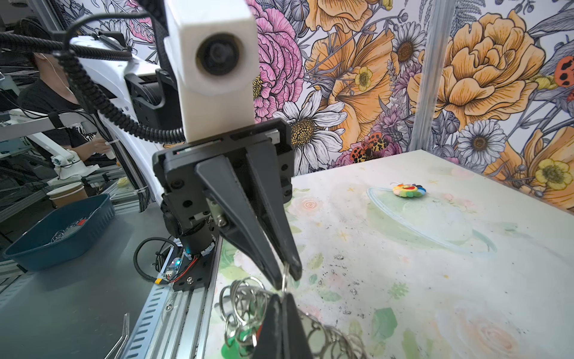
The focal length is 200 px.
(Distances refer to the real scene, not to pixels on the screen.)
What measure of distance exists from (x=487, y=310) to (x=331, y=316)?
0.214 m

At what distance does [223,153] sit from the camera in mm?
130

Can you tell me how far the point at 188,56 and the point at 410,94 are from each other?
0.831m

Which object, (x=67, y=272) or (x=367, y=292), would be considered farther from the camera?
(x=67, y=272)

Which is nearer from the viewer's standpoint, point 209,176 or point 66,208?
point 209,176

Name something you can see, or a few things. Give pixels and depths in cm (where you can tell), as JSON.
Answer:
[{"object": "blue bin", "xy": [62, 229], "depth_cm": 61.6}, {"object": "keys", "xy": [236, 342]}, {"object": "round multicoloured toy", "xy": [408, 189], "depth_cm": 50.6}]

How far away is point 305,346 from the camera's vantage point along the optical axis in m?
0.062

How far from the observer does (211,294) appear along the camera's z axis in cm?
36.9

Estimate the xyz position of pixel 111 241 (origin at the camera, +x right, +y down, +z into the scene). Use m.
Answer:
(-0.467, 0.132, 0.552)

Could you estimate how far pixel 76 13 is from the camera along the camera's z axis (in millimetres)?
493

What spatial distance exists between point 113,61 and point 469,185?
77.2cm

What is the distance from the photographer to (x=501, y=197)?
46.2 centimetres

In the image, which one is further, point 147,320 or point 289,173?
point 147,320

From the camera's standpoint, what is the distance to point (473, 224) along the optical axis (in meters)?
0.409

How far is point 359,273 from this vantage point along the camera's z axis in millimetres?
357

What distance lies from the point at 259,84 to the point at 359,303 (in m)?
0.589

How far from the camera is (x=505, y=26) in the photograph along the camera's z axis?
1.552 feet

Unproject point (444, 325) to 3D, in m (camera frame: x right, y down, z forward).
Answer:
(0.222, 0.172, 0.272)
